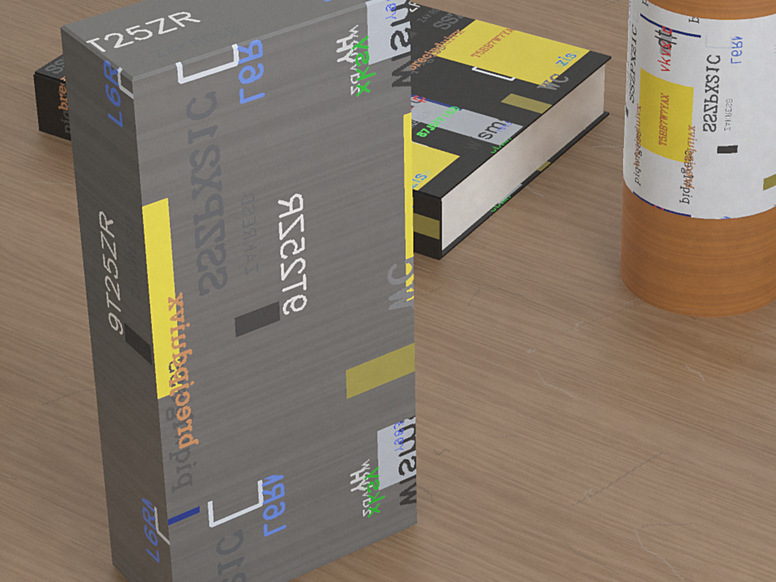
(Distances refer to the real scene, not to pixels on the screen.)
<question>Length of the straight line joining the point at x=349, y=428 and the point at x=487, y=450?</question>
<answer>8.3 cm</answer>
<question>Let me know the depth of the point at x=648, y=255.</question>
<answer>87.8 cm</answer>
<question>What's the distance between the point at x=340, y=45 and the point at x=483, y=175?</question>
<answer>25.6 cm</answer>
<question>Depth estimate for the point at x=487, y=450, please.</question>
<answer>81.7 cm</answer>
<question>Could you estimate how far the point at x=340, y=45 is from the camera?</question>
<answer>68.0 cm</answer>
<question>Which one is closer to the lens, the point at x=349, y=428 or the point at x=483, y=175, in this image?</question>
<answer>the point at x=349, y=428</answer>
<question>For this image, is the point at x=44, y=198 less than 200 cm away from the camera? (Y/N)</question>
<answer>Y</answer>
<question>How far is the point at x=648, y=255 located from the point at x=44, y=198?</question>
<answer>23.5 cm</answer>
